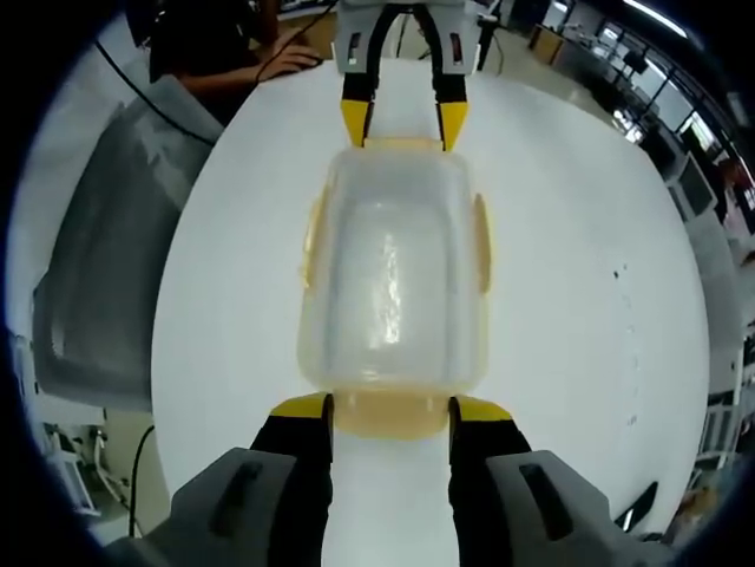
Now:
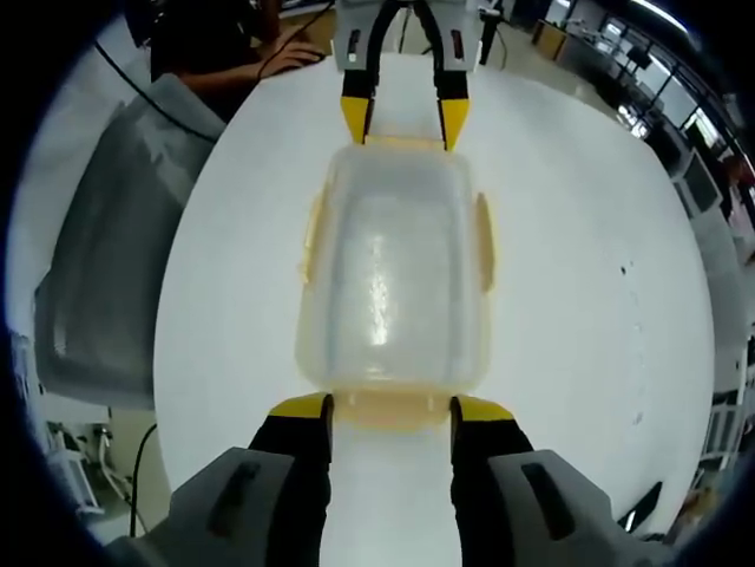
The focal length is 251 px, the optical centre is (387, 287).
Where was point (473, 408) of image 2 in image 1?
[471, 408]
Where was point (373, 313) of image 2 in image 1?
[372, 315]
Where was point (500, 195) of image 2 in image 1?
[497, 200]
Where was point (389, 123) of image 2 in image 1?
[388, 127]
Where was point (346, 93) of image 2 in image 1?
[346, 96]
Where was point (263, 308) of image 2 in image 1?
[262, 311]
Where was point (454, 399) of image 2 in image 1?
[453, 400]
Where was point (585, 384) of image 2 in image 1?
[581, 385]
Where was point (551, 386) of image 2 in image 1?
[548, 387]
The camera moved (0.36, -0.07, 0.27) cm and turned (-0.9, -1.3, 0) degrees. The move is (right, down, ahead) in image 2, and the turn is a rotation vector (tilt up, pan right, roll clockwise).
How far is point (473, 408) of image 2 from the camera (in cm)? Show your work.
Match in image 1: (471, 408)
Lens distortion: too large to triangulate
Estimated depth ≈ 9.1 cm
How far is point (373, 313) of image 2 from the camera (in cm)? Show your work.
Match in image 1: (372, 315)
Lens distortion: small
Corrected for the turn = (372, 315) rotated by (0.9, 1.3, 0) degrees = (378, 311)
Parallax in x = 378 − 373 = 5 px, too small to triangulate
Estimated depth ≈ 18.9 cm
